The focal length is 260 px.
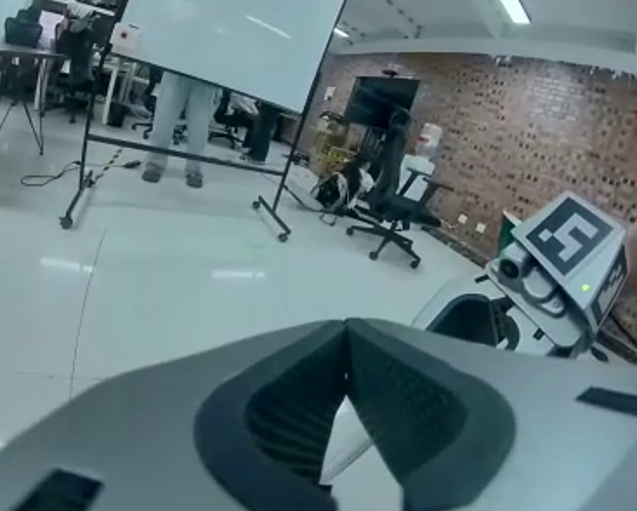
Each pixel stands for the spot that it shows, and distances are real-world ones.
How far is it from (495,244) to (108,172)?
4994 millimetres

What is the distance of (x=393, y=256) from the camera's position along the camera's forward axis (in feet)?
9.871

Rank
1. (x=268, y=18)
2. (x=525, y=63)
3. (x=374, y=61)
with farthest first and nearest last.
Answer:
(x=374, y=61) > (x=525, y=63) > (x=268, y=18)

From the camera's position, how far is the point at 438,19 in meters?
3.423

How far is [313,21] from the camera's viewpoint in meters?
1.621

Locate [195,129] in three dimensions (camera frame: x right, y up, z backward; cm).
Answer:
(-131.2, 121.7, -238.9)

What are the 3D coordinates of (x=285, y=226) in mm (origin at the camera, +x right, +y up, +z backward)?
(-303, 254, -2406)

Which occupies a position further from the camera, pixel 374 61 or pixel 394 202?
pixel 374 61

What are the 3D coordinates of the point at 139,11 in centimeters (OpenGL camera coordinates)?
(-125.3, 144.6, -106.8)

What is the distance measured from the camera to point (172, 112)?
7.283 feet

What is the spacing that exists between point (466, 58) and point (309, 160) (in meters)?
4.205

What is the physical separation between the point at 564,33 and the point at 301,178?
5.246 meters

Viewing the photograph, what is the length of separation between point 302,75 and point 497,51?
374.2 centimetres

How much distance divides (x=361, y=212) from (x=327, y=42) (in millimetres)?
2395

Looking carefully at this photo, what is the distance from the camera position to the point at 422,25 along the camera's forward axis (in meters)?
3.827

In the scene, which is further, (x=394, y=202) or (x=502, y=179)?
(x=502, y=179)

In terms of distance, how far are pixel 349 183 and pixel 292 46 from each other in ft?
6.566

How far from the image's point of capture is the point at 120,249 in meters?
1.524

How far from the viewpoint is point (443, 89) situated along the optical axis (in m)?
3.820

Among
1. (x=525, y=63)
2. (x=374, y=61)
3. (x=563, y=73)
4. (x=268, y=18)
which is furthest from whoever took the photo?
(x=374, y=61)

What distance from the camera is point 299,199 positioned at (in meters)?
3.634

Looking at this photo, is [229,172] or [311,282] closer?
[311,282]

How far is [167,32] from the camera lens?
1243mm
